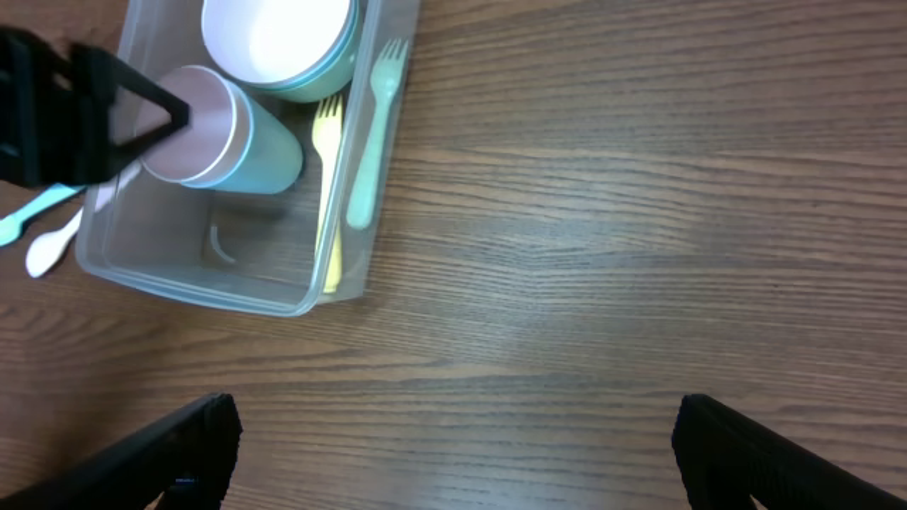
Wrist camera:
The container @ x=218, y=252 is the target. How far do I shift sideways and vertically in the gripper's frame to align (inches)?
Move the gripper 7.9 in to the left and 3.7 in down.
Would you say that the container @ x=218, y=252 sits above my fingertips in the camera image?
Yes.
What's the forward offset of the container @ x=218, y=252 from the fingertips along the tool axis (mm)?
288 mm from the fingertips.
